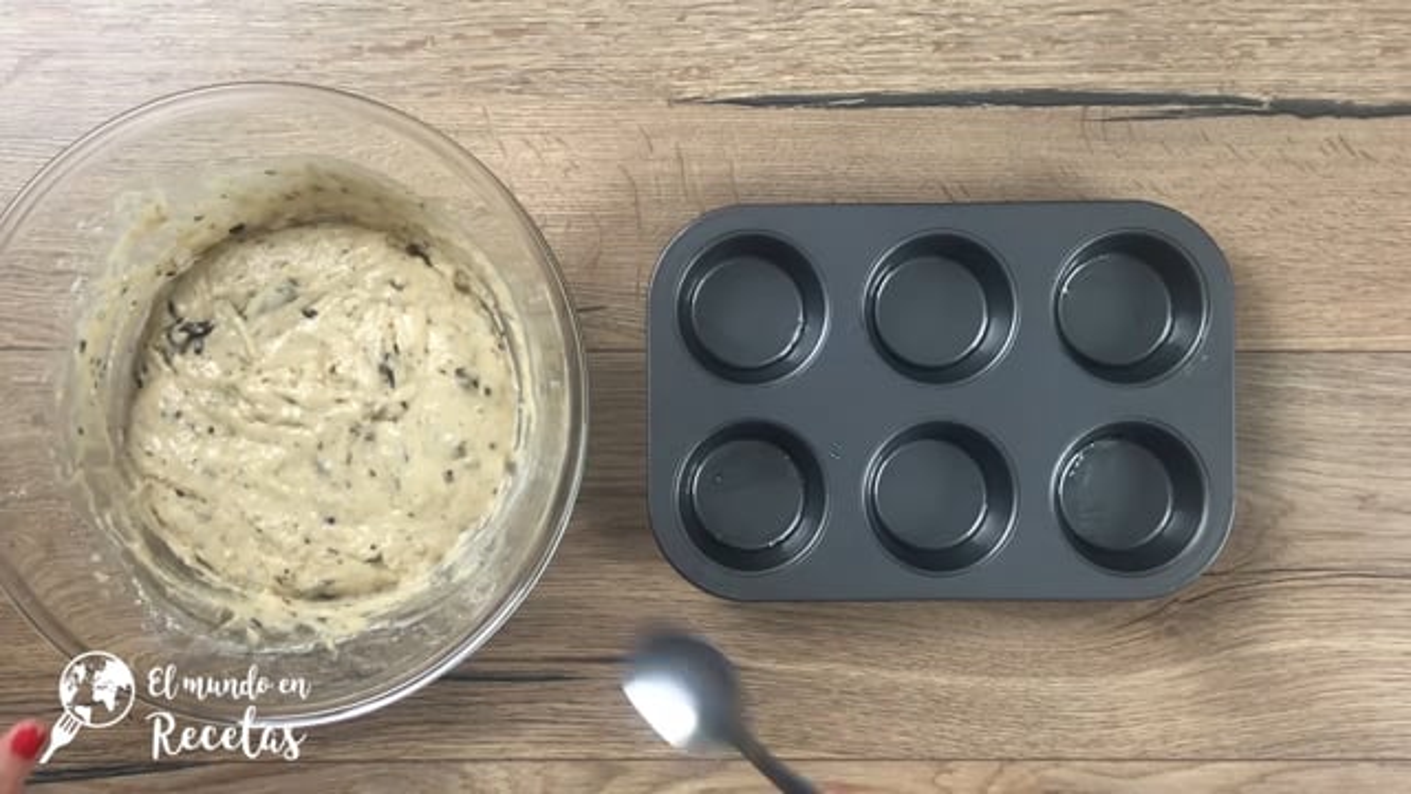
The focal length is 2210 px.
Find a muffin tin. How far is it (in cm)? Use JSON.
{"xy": [940, 400], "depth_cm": 102.2}
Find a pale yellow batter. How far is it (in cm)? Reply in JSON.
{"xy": [318, 424], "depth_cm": 99.2}
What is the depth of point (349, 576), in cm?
99.9
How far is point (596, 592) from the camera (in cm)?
104.4
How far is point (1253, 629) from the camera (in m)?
1.06
